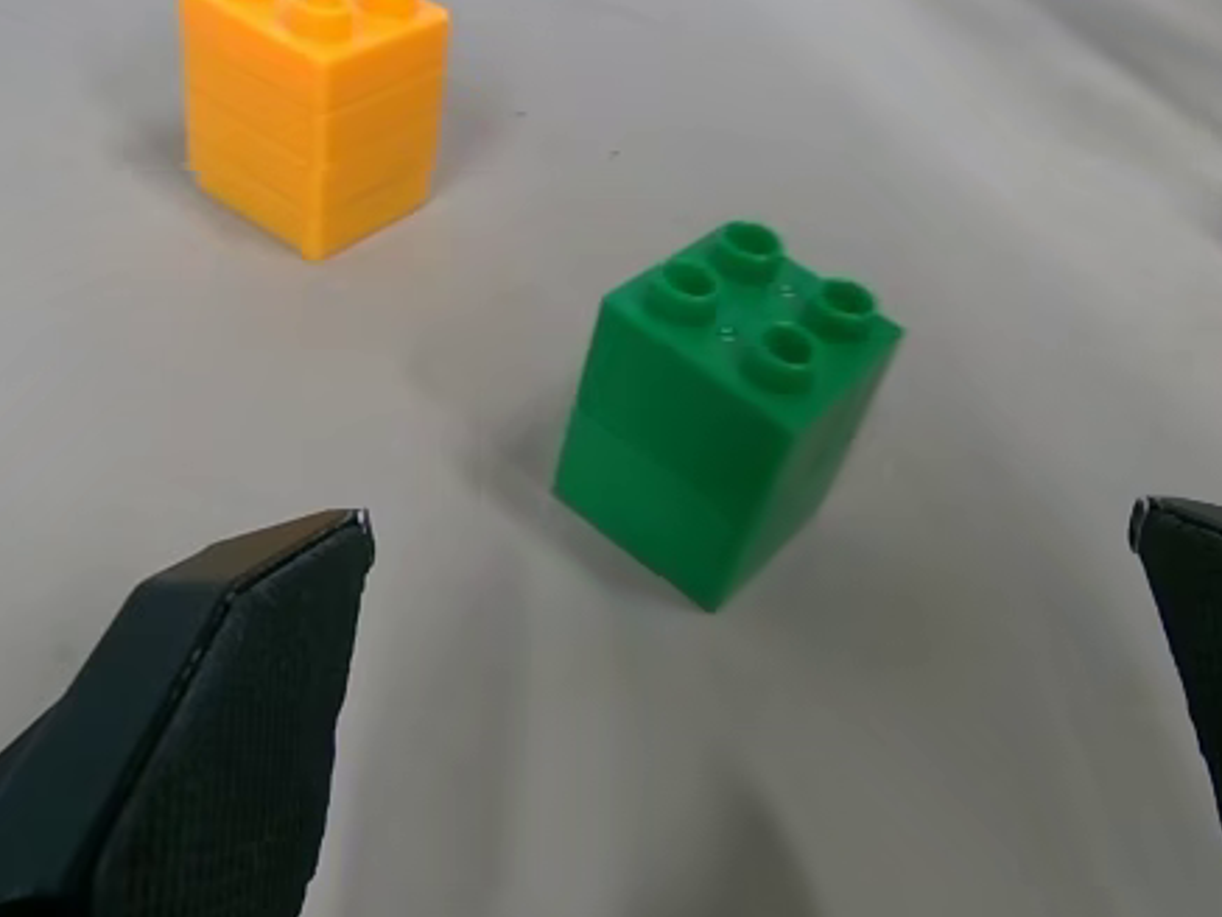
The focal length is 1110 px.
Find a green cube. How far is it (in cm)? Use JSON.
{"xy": [736, 364], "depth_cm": 13.8}
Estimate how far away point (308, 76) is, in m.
0.17
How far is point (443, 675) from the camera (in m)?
0.14
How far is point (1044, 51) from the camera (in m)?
0.34
